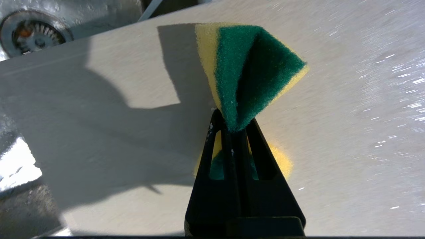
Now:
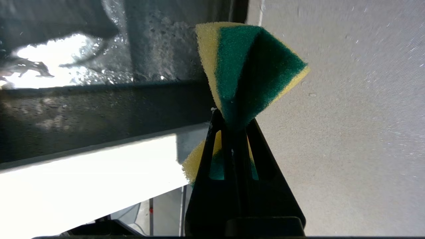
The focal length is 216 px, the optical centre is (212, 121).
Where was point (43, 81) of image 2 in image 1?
out of view
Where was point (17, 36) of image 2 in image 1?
out of view
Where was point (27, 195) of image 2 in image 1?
out of view
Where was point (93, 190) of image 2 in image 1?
out of view
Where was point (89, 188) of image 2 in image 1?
out of view
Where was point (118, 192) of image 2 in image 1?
out of view
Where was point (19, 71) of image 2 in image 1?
out of view
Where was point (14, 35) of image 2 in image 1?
out of view
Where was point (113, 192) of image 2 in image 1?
out of view
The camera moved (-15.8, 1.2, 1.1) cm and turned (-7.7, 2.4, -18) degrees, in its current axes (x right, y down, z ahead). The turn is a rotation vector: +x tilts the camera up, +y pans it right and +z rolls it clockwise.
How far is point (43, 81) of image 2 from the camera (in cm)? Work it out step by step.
In image 1: out of view, so can't triangulate
Depth by eye ≈ 36.6 cm
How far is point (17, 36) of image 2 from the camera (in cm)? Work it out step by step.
In image 1: out of view, so can't triangulate
Depth by eye ≈ 33.0 cm
